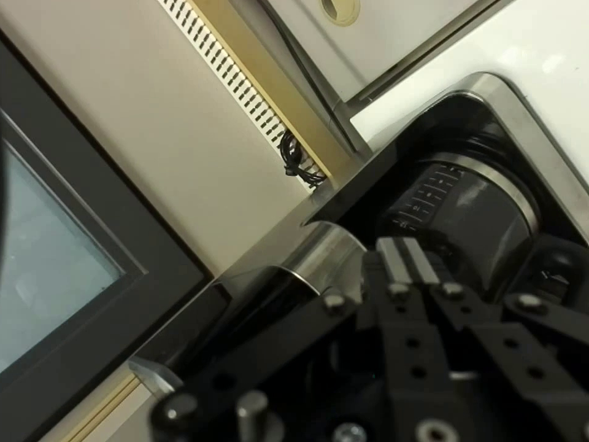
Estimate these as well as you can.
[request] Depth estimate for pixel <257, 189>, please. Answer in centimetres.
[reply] From where the picture was taken, pixel <257, 189> is about 66.9 centimetres away.
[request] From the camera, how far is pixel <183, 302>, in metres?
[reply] From where the picture was taken, pixel <183, 302> is about 0.600 metres away.
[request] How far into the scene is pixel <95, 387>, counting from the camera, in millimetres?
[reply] From the lens, pixel <95, 387> is about 527 millimetres away.
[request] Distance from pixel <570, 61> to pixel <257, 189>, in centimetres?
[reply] The direct distance between pixel <257, 189> and pixel <570, 61> works out to 43.3 centimetres.
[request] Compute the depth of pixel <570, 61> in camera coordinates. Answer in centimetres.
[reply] Pixel <570, 61> sits 33.4 centimetres from the camera.
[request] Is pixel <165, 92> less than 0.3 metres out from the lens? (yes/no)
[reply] No
